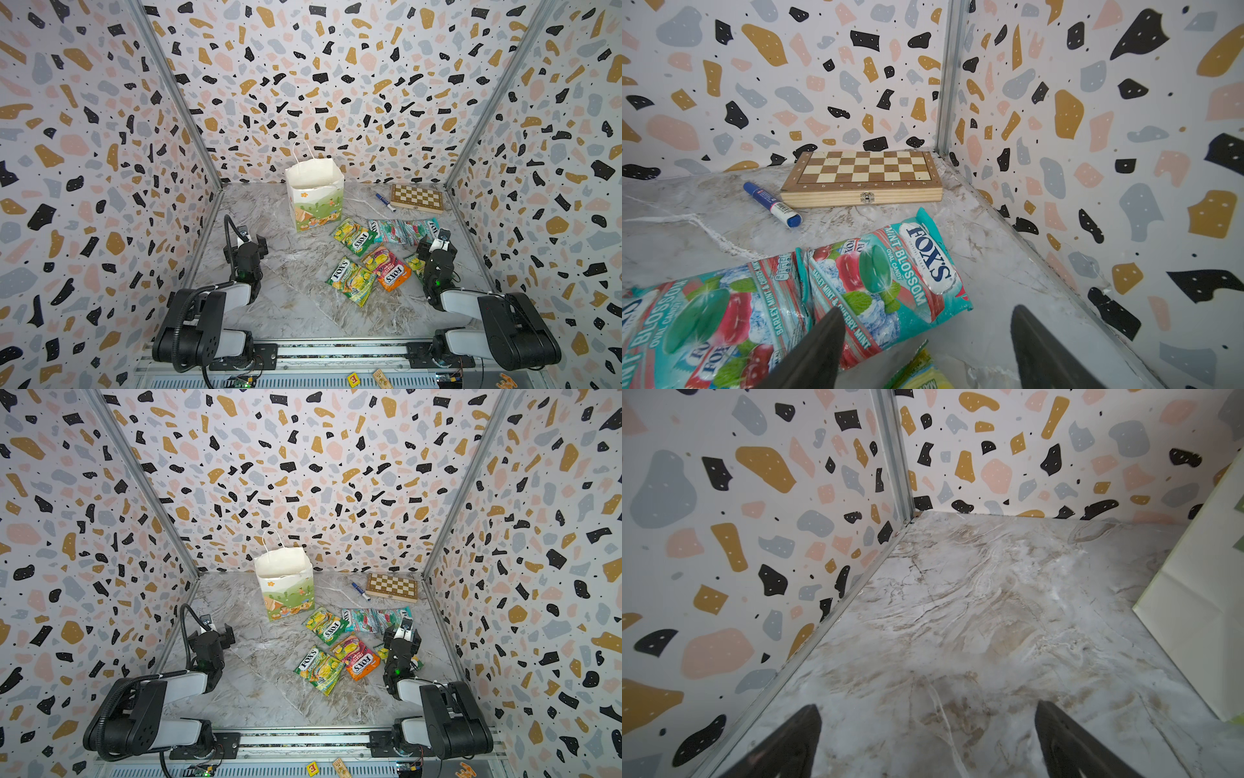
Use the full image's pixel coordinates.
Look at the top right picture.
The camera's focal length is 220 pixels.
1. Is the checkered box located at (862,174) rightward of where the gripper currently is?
nope
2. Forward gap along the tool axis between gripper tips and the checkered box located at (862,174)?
274 millimeters along the approach axis.
